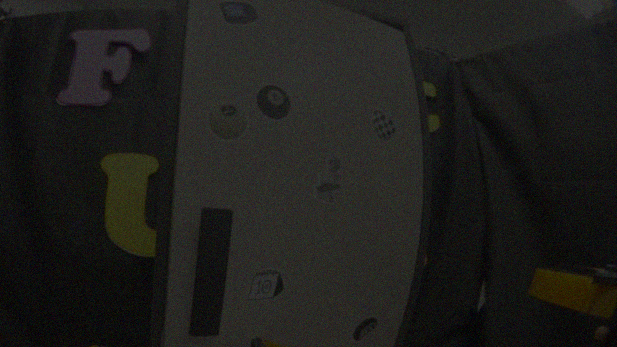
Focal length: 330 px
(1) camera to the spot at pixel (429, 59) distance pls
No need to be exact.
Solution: 98cm
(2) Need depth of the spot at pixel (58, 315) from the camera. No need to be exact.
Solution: 67cm
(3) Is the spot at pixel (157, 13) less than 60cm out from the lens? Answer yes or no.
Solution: No
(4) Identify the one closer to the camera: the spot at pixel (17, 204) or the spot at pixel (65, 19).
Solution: The spot at pixel (17, 204)
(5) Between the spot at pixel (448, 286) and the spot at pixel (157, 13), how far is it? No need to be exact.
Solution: 140cm
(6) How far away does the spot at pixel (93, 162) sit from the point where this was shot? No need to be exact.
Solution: 78cm
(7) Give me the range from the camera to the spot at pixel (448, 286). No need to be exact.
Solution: 86cm
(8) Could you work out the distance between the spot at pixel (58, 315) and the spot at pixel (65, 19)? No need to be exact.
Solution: 117cm
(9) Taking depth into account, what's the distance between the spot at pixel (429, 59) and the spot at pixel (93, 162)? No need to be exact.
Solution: 113cm
